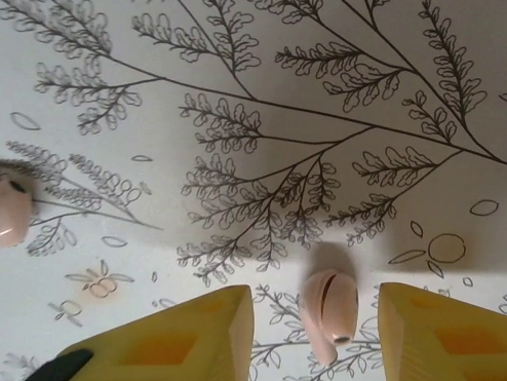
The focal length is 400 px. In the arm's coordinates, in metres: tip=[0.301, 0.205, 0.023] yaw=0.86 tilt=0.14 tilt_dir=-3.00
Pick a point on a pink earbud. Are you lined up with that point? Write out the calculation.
Pink earbud: pixel (327, 304)
Spot straight below the gripper: (316, 296)
Offset right in the picture ≈ 0.003 m
Offset up in the picture ≈ -0.001 m
Picture right, in the arm's axes = (cos(yaw), sin(yaw)) = (cos(0.86), sin(0.86)) = (0.652, 0.758)
Picture up, in the arm's axes = (-sin(yaw), cos(yaw)) = (-0.758, 0.652)
Move = offset right × picture right + offset up × picture up = 0.003 × (0.652, 0.758) + (-0.001) × (-0.758, 0.652) = (0.003, 0.002) m
Goal = tip + move = (0.301, 0.205) + (0.003, 0.002) = (0.304, 0.207) m
Length of the move = √(0.003² + 0.002²) = 0.004 m
Lined up (within 0.02 m)? 0.004 < 0.02, so yes
